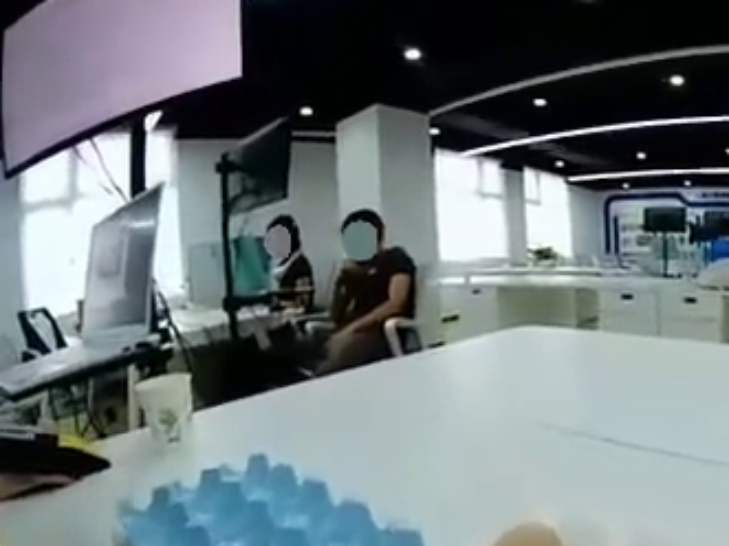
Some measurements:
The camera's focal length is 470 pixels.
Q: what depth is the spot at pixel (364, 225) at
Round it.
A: 2.5 metres.
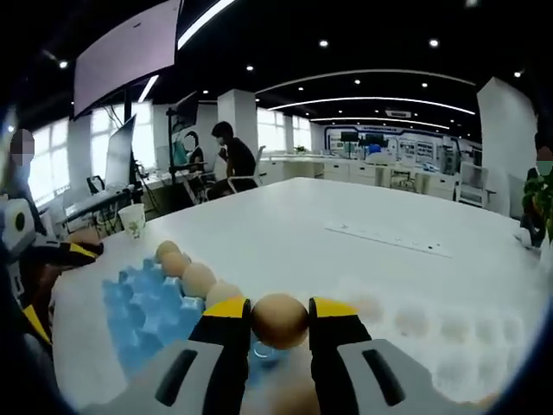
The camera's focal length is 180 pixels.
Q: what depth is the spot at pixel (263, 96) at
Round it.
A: 4.5 metres.
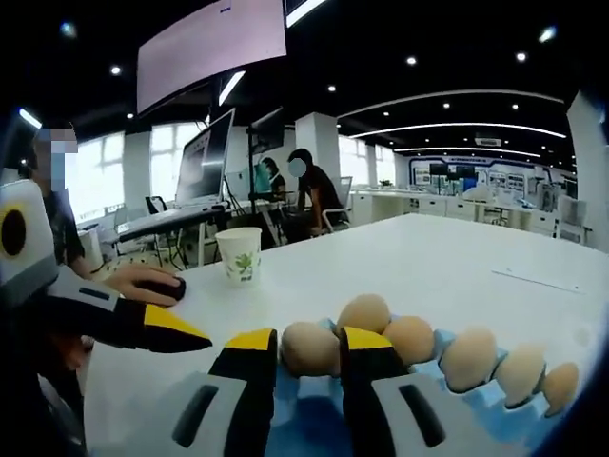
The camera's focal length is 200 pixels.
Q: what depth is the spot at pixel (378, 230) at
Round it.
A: 0.6 metres.
